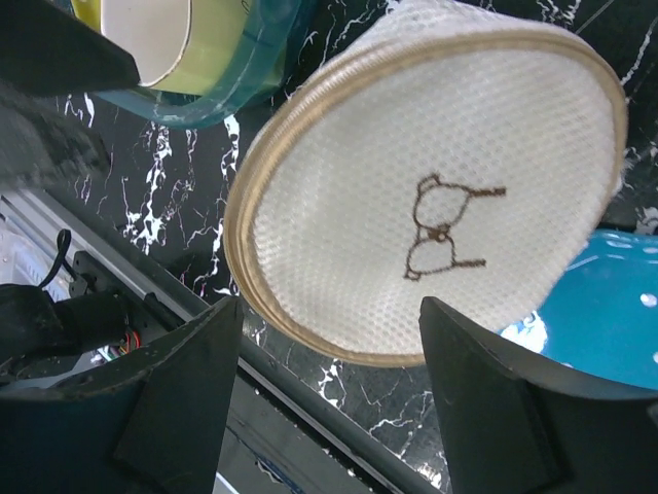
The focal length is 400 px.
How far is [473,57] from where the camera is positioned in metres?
0.124

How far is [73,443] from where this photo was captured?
5.4 cm

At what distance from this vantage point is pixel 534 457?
6.4 cm

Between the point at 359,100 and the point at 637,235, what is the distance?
0.177 meters

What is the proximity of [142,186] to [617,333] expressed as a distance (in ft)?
1.447

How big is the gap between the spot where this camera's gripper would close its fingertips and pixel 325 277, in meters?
0.031

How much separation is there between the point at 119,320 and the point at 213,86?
0.311 metres

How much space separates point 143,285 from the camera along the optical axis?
0.457m

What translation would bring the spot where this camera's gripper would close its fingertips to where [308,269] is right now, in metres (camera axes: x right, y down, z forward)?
(-0.009, -0.012, 0.026)

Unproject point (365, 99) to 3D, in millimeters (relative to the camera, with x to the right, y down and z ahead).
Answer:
(10, -48, 126)

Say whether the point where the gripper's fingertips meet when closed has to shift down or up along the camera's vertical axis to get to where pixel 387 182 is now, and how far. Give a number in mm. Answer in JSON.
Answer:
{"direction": "up", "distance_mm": 45}

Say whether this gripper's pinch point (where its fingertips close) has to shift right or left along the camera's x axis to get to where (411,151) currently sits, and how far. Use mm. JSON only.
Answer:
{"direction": "right", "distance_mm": 30}

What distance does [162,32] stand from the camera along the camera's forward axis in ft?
0.784

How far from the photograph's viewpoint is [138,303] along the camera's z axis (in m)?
0.453

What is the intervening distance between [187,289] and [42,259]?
29.1 cm

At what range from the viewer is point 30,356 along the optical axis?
359 millimetres

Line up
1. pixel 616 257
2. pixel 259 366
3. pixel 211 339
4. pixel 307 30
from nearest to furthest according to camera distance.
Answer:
pixel 211 339
pixel 616 257
pixel 307 30
pixel 259 366

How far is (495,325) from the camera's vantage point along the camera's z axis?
208 mm

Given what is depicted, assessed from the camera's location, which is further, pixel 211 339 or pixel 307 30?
pixel 307 30

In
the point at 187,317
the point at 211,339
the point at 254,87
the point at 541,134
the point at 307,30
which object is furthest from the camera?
the point at 187,317

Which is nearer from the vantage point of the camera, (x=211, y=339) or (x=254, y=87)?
(x=211, y=339)

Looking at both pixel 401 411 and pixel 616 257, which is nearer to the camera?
pixel 616 257

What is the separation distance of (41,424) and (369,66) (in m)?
0.114

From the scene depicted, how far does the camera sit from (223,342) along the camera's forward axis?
0.123 meters

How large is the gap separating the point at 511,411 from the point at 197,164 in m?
0.375

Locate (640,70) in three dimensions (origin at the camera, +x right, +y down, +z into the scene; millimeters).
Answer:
(168, -99, 218)

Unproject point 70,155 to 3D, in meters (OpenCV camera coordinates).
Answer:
(-0.066, -0.024, 0.101)
